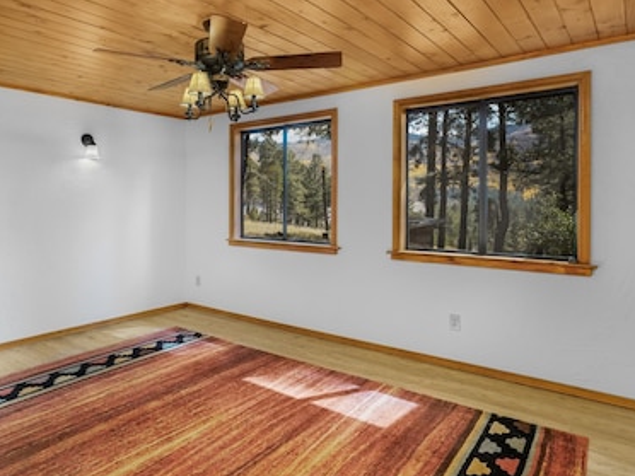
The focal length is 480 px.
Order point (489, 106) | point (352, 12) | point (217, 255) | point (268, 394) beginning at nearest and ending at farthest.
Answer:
point (352, 12) → point (268, 394) → point (489, 106) → point (217, 255)

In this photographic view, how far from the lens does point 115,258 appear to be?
481 centimetres

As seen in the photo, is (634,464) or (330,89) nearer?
(634,464)

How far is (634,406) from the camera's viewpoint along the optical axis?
340 cm

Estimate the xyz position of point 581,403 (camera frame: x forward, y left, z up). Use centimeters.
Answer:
(346, -166, -106)

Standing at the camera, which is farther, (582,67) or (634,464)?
(582,67)

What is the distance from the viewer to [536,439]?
2.89 metres

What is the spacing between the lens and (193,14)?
2.44m

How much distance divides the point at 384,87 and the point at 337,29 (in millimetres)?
1389

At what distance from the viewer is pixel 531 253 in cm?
375

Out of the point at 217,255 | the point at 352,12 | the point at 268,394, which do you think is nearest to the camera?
the point at 352,12

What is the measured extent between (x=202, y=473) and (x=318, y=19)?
95.7 inches

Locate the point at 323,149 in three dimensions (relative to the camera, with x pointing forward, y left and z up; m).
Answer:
(4.65, -0.03, 0.86)

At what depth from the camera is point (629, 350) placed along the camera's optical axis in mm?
3410

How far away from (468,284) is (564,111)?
1.38 m

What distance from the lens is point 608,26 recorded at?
10.1 feet

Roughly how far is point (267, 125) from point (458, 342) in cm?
266

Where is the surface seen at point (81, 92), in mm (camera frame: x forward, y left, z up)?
(4140, 2218, 1361)

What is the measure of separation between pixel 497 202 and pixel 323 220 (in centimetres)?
154

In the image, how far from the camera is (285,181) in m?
4.90

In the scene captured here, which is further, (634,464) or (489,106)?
(489,106)

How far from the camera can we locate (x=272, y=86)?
279 centimetres

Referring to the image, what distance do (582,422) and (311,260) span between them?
93.1 inches
